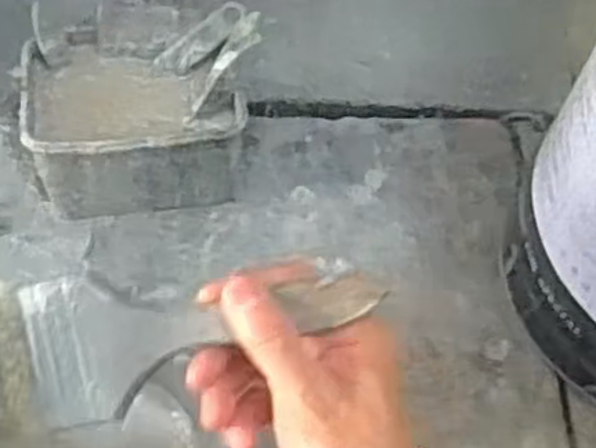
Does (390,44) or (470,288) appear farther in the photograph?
(390,44)

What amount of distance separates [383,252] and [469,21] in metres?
0.259

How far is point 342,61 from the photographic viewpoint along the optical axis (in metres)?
0.790

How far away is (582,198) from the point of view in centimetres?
54.5

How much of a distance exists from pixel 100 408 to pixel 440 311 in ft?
1.115

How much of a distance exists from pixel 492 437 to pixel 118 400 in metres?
0.331

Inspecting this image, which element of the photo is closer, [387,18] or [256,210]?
[256,210]

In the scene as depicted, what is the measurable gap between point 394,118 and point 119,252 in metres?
0.265

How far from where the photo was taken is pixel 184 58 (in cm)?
63.7

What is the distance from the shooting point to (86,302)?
379 millimetres

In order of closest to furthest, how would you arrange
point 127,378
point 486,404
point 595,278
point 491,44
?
point 127,378 → point 595,278 → point 486,404 → point 491,44

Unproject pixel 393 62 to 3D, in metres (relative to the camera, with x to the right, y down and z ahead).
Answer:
(0.085, -0.144, 0.790)

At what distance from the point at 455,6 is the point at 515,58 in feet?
0.250

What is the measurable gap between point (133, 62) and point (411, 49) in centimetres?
27.8

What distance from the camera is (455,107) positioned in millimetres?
774

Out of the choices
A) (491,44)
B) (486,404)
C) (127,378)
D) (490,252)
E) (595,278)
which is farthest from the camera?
(491,44)

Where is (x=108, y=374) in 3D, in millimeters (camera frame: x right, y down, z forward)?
(-82, 65, 381)

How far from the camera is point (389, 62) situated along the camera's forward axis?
78.9 centimetres

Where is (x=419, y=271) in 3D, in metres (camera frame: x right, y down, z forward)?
(0.092, 0.036, 0.677)

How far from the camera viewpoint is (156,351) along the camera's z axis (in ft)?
1.241

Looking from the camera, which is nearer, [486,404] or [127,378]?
[127,378]

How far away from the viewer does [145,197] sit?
661 millimetres

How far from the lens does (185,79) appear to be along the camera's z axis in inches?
24.92
